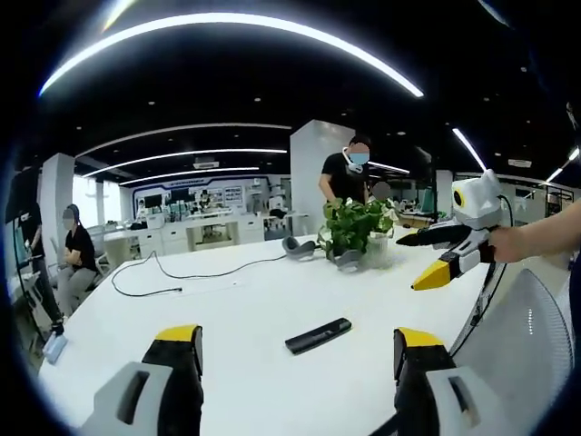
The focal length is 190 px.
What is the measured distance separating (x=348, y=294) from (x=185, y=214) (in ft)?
17.570

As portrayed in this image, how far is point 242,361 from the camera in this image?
0.943 feet

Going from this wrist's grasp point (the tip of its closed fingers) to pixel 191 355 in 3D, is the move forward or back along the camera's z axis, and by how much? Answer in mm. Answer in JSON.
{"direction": "back", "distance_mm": 56}

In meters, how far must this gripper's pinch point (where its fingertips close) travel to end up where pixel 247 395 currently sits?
0.226

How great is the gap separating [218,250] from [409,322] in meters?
1.030

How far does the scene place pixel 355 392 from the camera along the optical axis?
210mm

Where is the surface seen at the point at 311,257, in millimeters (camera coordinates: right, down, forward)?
(51, 99, 887)

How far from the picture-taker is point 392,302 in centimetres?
45.5

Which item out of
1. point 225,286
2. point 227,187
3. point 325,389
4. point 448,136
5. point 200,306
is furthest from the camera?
point 227,187

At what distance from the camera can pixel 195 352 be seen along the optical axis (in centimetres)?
7.5

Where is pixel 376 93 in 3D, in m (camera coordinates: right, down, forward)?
(1.085, -2.058, 2.035)

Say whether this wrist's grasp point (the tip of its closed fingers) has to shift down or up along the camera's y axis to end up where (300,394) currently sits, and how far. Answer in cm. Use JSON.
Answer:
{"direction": "down", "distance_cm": 19.0}

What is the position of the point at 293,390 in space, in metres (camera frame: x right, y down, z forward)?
(-0.011, 0.238, 0.227)

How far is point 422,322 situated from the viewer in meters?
0.347

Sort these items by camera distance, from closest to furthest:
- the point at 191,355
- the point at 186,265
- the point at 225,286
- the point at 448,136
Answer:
the point at 191,355, the point at 225,286, the point at 186,265, the point at 448,136

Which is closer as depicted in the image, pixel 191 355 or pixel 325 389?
pixel 191 355

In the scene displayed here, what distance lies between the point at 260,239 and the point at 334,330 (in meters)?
2.608

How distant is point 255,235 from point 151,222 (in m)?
1.669

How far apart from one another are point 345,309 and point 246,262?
1.789 feet

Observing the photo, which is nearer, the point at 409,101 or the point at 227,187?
the point at 409,101

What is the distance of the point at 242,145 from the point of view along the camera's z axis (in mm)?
4372

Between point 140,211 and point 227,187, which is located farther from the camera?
point 227,187

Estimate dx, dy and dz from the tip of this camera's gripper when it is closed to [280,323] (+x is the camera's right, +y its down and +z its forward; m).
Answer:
(-0.043, 0.151, 0.284)

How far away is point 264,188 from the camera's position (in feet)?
19.278

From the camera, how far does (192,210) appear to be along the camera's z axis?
15.645 ft

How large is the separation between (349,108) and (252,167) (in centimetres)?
374.9

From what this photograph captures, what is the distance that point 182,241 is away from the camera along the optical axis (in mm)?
2297
